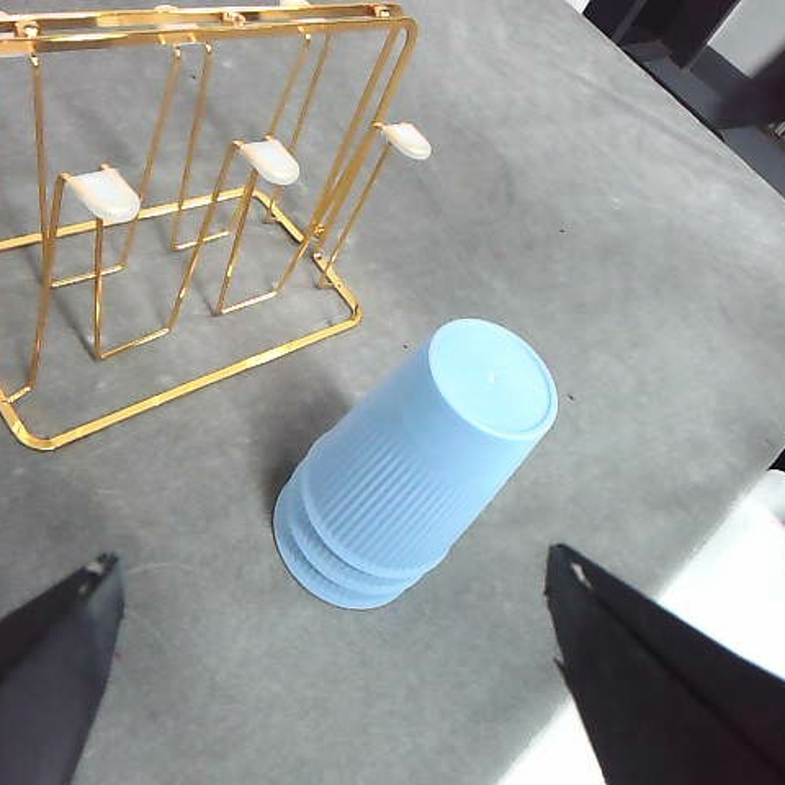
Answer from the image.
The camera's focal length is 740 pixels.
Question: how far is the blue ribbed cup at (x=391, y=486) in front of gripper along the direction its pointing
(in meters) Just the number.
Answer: 0.165

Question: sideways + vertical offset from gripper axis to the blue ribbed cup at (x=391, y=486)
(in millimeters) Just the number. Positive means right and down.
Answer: 22, 70

